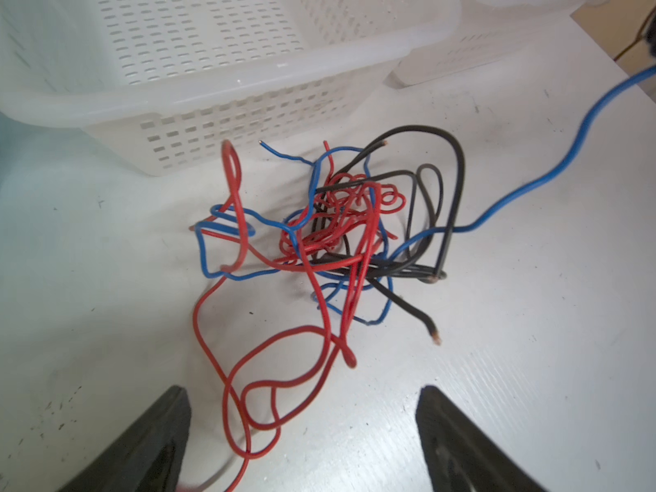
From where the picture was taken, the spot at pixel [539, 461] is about 21 cm away.
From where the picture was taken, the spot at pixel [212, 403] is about 17 cm away.
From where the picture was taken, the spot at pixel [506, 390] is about 22 cm away.
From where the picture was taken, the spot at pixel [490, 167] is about 30 cm away.
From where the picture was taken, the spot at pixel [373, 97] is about 29 cm away.
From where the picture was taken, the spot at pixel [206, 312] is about 18 cm away.
